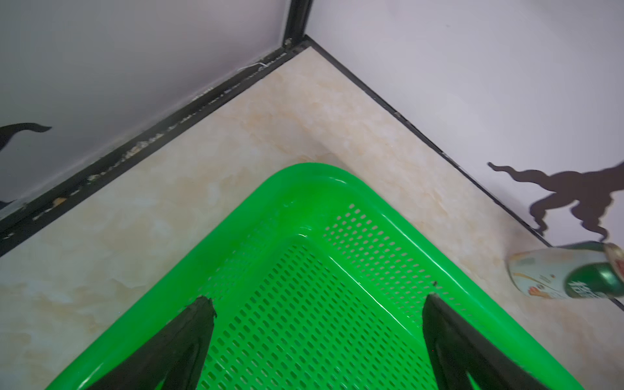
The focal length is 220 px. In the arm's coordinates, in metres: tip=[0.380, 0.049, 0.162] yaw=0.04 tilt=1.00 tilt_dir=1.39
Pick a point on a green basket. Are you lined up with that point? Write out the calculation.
Green basket: pixel (317, 271)
Where the gripper would land if lowered straight down: (265, 312)
Error right in the image ~ 0.055 m
Error up in the image ~ 0.039 m
Image right, in the arm's axes = (cos(yaw), sin(yaw)) = (cos(0.04), sin(0.04)) = (0.999, 0.040)
Image up, in the arm's axes = (-sin(yaw), cos(yaw)) = (-0.040, 0.999)
Move = error right * image right + error up * image up = 0.055 * (0.999, 0.040) + 0.039 * (-0.040, 0.999) = (0.053, 0.041) m
New position = tip + move = (0.380, 0.049) + (0.053, 0.041) = (0.433, 0.090) m
Length of the move = sqrt(0.053**2 + 0.041**2) = 0.067 m
Lined up (within 0.02 m)? 0.067 >= 0.02, so no
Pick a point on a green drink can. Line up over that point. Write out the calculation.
Green drink can: pixel (560, 274)
Where the gripper would land if lowered straight down: (265, 312)
Error right in the image ~ 0.384 m
Error up in the image ~ 0.039 m
Image right, in the arm's axes = (cos(yaw), sin(yaw)) = (cos(0.04), sin(0.04)) = (0.999, 0.040)
Image up, in the arm's axes = (-sin(yaw), cos(yaw)) = (-0.040, 0.999)
Move = error right * image right + error up * image up = 0.384 * (0.999, 0.040) + 0.039 * (-0.040, 0.999) = (0.382, 0.054) m
New position = tip + move = (0.380, 0.049) + (0.382, 0.054) = (0.762, 0.103) m
Length of the move = sqrt(0.382**2 + 0.054**2) = 0.386 m
Lined up to begin with (within 0.02 m)? 0.386 >= 0.02, so no
